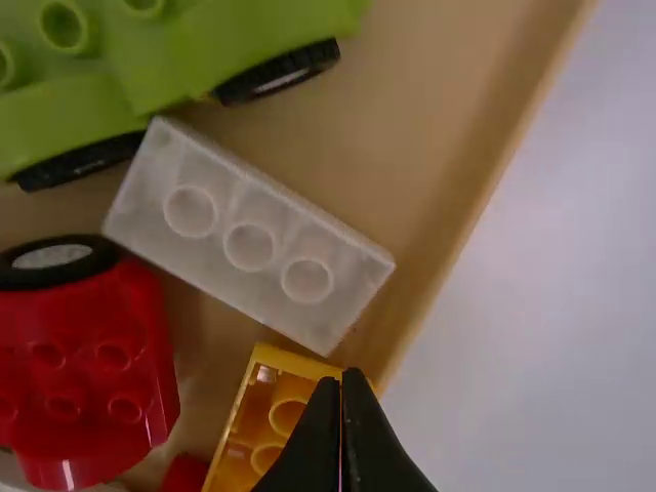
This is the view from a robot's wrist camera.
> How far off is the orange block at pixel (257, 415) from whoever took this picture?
About 11.6 centimetres from the camera.
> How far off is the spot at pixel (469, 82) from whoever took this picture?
About 9.6 centimetres from the camera.
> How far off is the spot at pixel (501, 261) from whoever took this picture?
About 11.5 centimetres from the camera.
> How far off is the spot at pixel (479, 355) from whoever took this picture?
About 12.6 centimetres from the camera.
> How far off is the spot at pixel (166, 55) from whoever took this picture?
About 7.4 centimetres from the camera.
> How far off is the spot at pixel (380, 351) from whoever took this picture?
About 11.8 centimetres from the camera.
